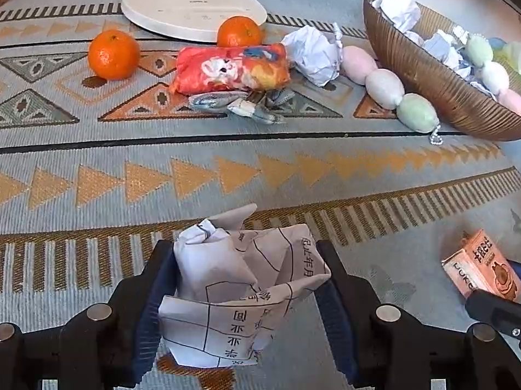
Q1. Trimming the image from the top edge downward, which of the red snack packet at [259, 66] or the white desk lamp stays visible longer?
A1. the red snack packet

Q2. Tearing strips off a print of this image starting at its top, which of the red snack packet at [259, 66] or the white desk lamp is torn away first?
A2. the white desk lamp

